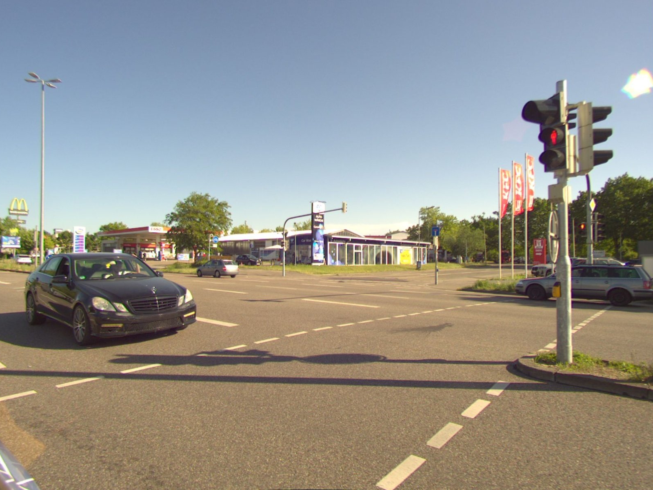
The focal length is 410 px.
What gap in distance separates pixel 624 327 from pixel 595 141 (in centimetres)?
584

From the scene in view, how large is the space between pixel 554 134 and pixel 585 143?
37 centimetres

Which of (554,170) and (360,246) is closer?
(554,170)

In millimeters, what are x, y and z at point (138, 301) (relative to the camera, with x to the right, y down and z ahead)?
(-3520, 1030, 7541)

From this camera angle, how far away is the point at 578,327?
8742 mm

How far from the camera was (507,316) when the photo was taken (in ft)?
34.9

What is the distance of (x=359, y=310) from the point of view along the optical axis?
11.2 meters

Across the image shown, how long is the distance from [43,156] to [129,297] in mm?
29669

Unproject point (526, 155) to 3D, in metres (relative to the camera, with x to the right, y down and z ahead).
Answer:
(14.51, -6.30, 30.02)

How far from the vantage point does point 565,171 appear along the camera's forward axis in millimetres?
5356

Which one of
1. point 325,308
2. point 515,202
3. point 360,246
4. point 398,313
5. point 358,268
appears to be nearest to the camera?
point 398,313

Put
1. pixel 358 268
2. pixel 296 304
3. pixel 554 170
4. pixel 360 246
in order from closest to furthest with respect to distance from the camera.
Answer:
pixel 554 170
pixel 296 304
pixel 358 268
pixel 360 246

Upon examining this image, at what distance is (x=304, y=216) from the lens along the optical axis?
1424 inches

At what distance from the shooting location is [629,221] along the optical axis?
69537 millimetres

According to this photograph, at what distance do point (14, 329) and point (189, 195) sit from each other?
38.8 meters

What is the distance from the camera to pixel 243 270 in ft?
98.0

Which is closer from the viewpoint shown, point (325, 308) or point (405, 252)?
point (325, 308)

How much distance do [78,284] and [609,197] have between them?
267 ft

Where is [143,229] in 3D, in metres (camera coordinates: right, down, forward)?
(-32.79, -2.65, 72.00)

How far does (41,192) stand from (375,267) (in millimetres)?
38552

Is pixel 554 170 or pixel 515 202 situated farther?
pixel 515 202

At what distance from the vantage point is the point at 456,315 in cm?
1049

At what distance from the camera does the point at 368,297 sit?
15830 mm
